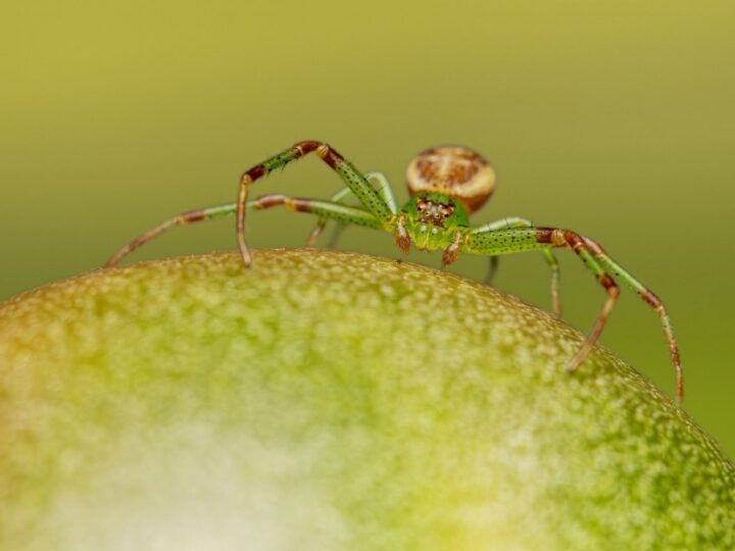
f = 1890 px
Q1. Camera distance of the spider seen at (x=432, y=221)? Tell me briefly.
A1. Around 0.044 metres.

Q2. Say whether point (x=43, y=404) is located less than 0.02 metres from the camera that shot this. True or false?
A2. False.

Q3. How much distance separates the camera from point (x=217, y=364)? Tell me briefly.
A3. Roughly 0.032 metres from the viewpoint.

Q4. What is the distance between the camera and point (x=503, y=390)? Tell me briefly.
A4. Depth: 0.032 metres.

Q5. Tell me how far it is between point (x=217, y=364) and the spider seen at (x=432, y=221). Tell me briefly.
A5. 0.013 metres or so.

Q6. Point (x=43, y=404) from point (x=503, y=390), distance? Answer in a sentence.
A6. They're about 0.008 metres apart.

